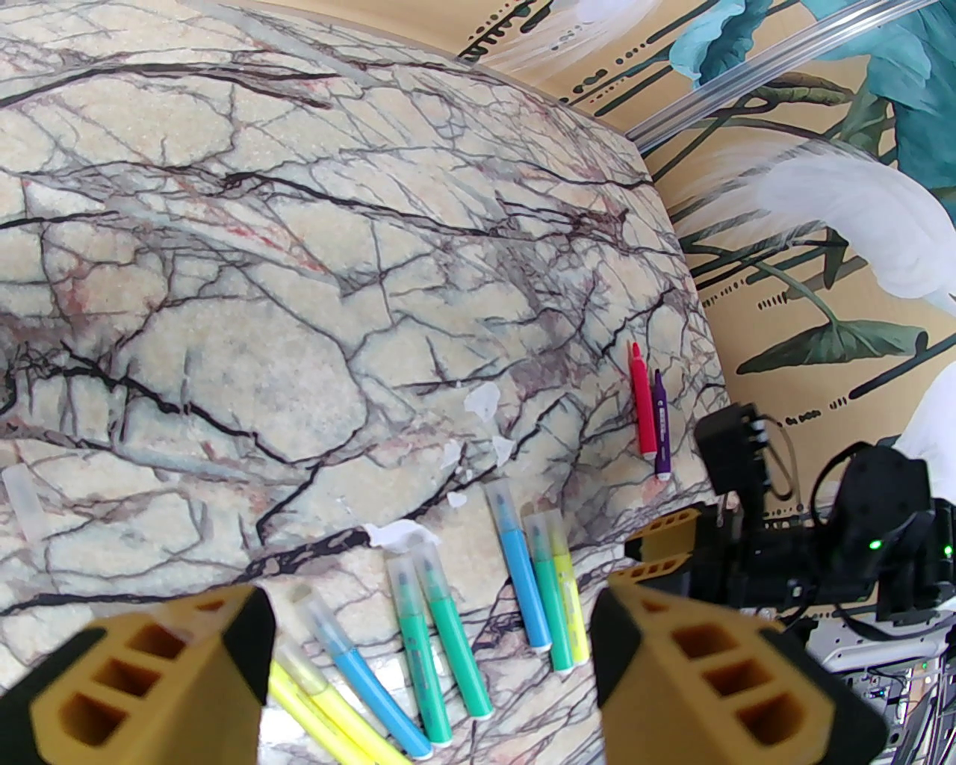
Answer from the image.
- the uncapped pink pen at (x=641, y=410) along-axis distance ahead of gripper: 32.2cm.
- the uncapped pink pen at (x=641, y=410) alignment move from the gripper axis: Right 22.4cm, down 16.6cm.
